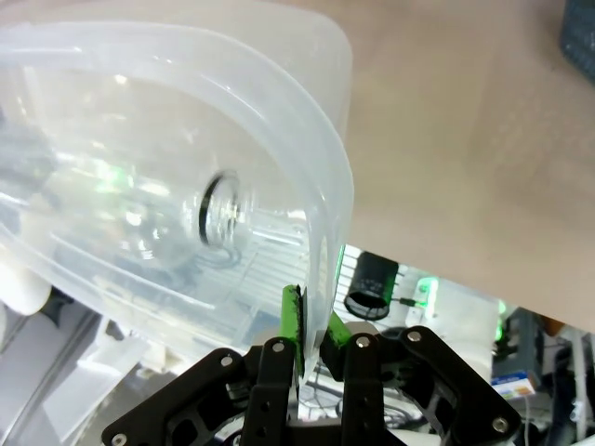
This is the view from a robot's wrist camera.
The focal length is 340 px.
pixel (373,84) vs pixel (403,369) farther: pixel (373,84)
camera-to-pixel (371,79) distance (cm): 27
pixel (459,234) or pixel (508,21) in front: pixel (508,21)
lens-to-pixel (377,272) distance (cm): 55
distance camera to pixel (414,283) (cm): 57
